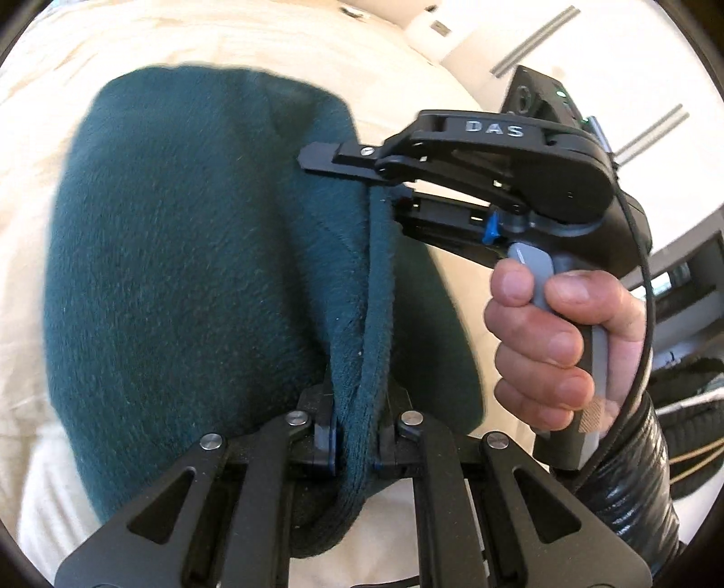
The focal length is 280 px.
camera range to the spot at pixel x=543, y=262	9.5 cm
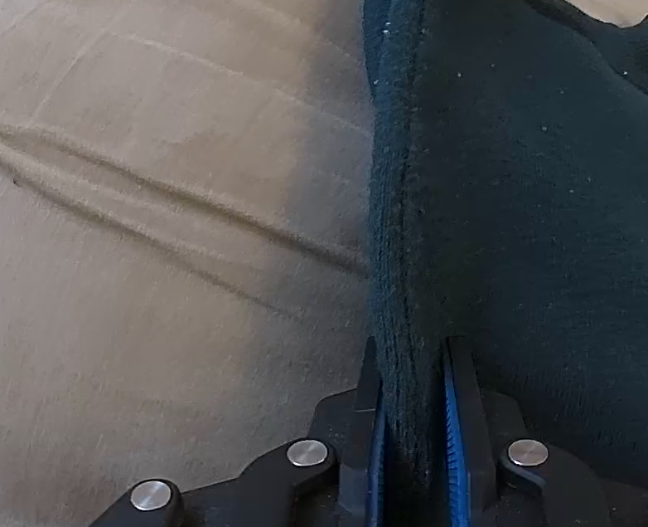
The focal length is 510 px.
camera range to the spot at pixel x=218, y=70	14.1 cm
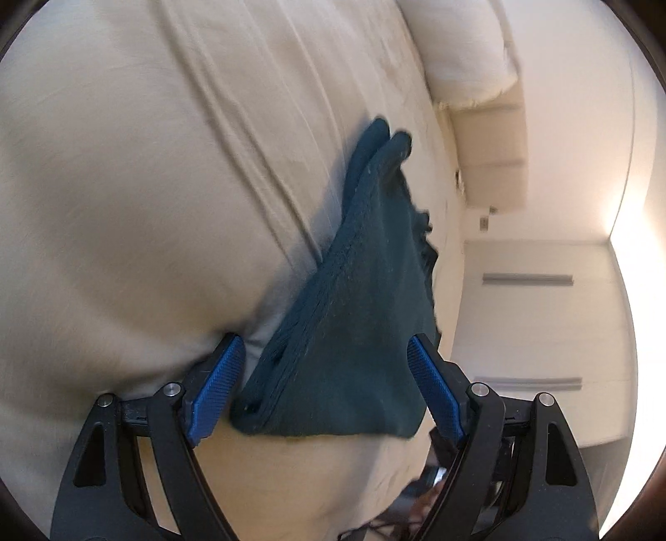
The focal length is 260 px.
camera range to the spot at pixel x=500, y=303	195.8 cm
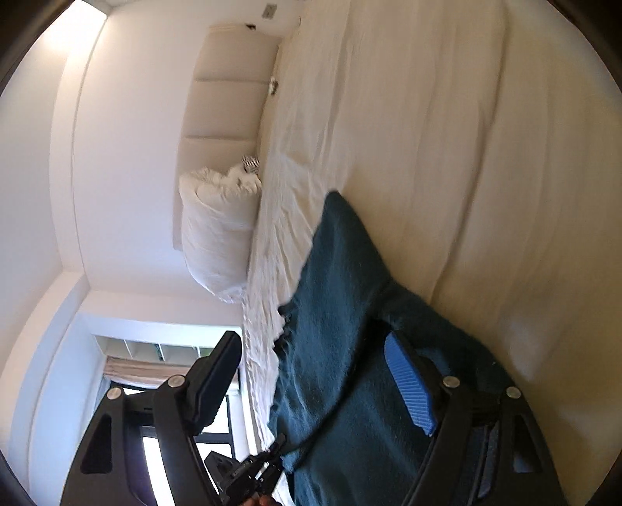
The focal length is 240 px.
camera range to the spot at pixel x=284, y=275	44.3 cm
